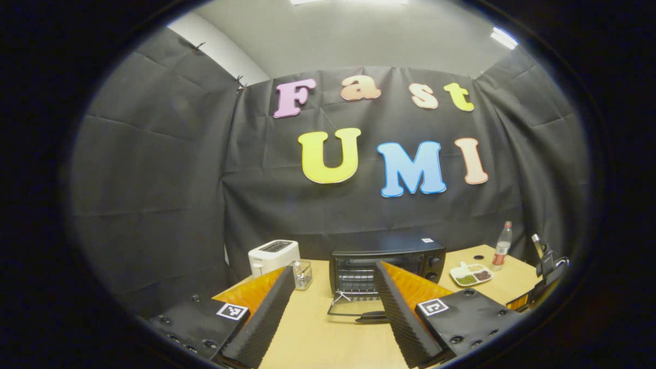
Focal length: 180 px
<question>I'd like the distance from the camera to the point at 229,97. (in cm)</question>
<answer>109.8 centimetres</answer>
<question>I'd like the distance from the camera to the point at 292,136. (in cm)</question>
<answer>100.5 centimetres</answer>
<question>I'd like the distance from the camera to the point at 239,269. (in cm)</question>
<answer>89.6 centimetres</answer>
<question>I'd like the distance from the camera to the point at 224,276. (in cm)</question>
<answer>73.7 centimetres</answer>
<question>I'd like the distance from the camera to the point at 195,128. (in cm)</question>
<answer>77.1 centimetres</answer>
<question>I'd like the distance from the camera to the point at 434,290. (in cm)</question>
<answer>7.8 centimetres</answer>
